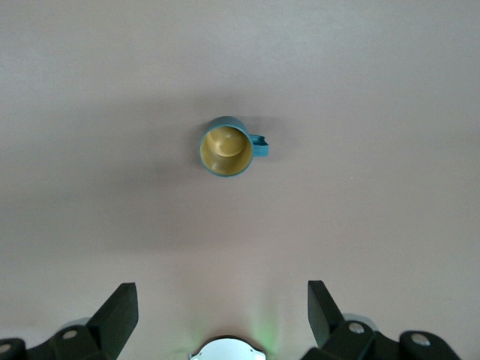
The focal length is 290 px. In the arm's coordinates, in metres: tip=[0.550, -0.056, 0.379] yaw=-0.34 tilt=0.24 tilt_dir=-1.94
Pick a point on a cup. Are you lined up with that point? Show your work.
Cup: pixel (227, 150)
Where the gripper would land: (234, 141)
Offset right in the picture ≈ -0.013 m
Offset up in the picture ≈ -0.016 m
Picture right, in the arm's axes = (cos(yaw), sin(yaw)) = (cos(-0.34), sin(-0.34)) = (0.943, -0.333)
Picture up, in the arm's axes = (-sin(yaw), cos(yaw)) = (0.333, 0.943)
Move = offset right × picture right + offset up × picture up = -0.013 × (0.943, -0.333) + (-0.016) × (0.333, 0.943) = (-0.018, -0.011) m
Target = tip + move = (0.550, -0.056) + (-0.018, -0.011) = (0.532, -0.067) m
Length of the move = √((-0.018)² + (-0.011)²) = 0.021 m
Lined up (within 0.02 m)? 0.021 ≥ 0.02, so no
